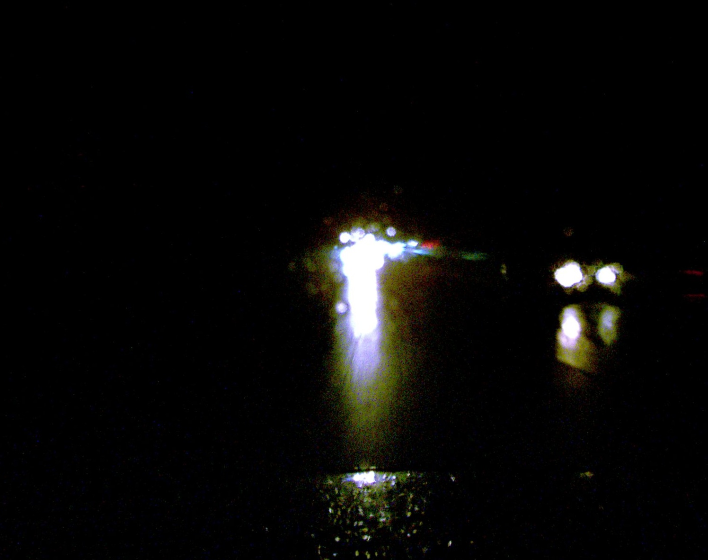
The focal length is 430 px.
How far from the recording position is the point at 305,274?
75.8 ft

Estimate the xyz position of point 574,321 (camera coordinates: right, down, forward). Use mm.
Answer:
(4667, 914, 8695)

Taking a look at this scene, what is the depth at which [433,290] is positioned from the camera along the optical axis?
15.1 m

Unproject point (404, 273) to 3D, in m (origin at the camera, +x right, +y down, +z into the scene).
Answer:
(2.73, -0.34, 23.34)

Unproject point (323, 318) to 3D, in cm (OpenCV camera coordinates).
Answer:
(-73, 92, 1059)

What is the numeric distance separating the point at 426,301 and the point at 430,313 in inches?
82.7

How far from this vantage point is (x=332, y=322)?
993cm

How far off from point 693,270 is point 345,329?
1469cm

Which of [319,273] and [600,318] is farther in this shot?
[319,273]

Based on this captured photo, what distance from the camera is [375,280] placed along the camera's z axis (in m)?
19.7

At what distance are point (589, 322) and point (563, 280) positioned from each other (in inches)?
181

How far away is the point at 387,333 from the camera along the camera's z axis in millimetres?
8391

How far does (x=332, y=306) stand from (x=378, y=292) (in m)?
3.04

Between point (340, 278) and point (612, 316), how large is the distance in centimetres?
1403

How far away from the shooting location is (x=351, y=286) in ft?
58.1

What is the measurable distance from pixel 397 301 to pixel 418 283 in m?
5.34

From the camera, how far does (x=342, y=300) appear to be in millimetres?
13755

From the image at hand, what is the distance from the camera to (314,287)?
1719 cm

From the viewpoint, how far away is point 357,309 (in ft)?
38.5
